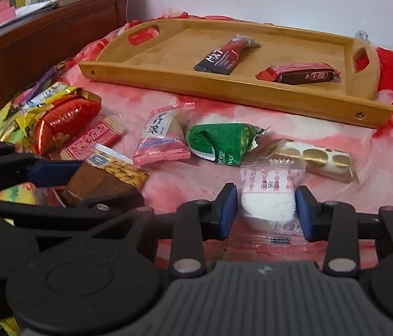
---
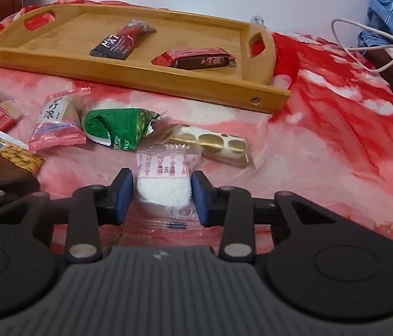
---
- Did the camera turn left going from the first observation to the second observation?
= no
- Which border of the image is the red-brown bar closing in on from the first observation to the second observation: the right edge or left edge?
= left edge
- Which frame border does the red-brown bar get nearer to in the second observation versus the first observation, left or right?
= left
